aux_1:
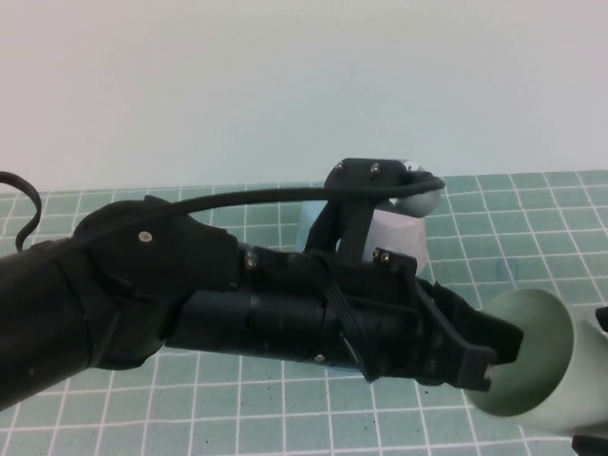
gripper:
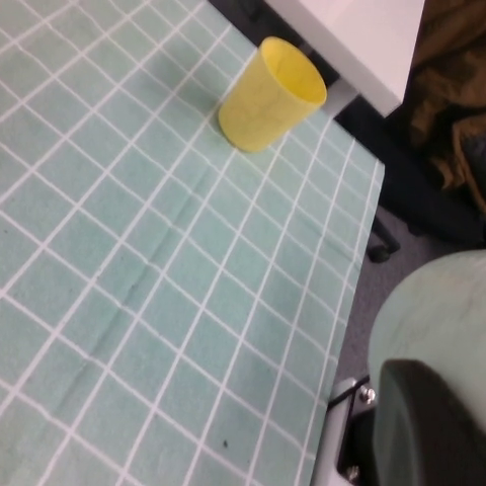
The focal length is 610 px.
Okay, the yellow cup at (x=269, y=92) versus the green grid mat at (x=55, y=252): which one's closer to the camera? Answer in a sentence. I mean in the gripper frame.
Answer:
Of the yellow cup at (x=269, y=92) and the green grid mat at (x=55, y=252), the lower depth value goes to the green grid mat.
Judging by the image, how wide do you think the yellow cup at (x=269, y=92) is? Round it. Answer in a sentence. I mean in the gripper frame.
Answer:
The real width of the yellow cup at (x=269, y=92) is roughly 7 centimetres.
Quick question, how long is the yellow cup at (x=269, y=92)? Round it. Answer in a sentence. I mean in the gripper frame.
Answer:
Physically, the yellow cup at (x=269, y=92) is about 11 centimetres in length.
